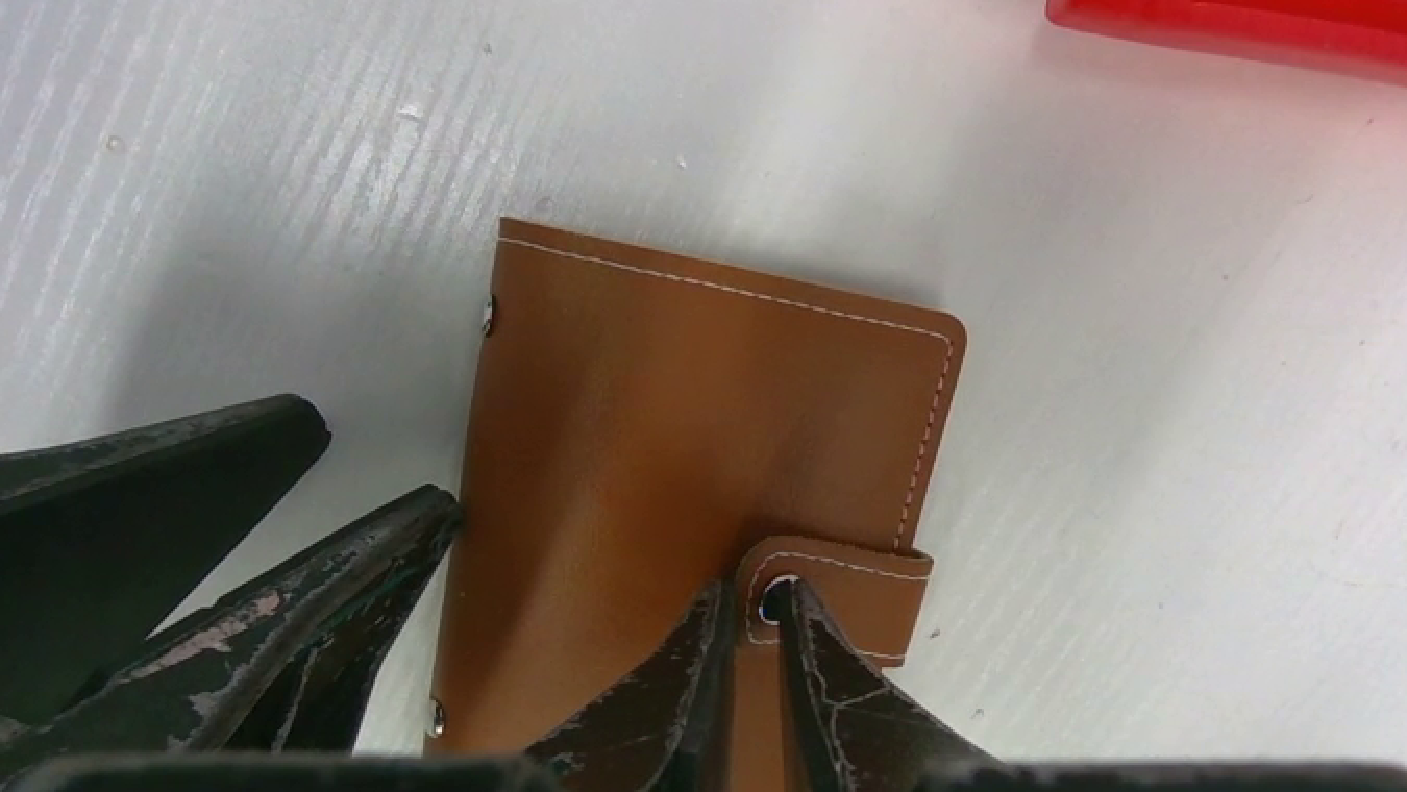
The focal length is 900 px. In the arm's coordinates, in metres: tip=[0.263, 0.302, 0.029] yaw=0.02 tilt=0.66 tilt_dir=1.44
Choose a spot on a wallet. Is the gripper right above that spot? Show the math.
Wallet: pixel (713, 399)
Where the gripper would land: (747, 579)
Error right in the picture ≈ -0.005 m
Error up in the picture ≈ 0.031 m
Picture right, in the arm's axes = (cos(yaw), sin(yaw)) = (cos(0.02), sin(0.02)) = (1.000, 0.020)
Picture up, in the arm's axes = (-sin(yaw), cos(yaw)) = (-0.020, 1.000)
Move = error right × picture right + error up × picture up = -0.005 × (1.000, 0.020) + 0.031 × (-0.020, 1.000) = (-0.006, 0.031) m
Target = tip + move = (0.263, 0.302) + (-0.006, 0.031) = (0.257, 0.333) m
Length of the move = √((-0.006)² + 0.031²) = 0.032 m
Lined up (within 0.02 m)? 0.032 ≥ 0.02, so no
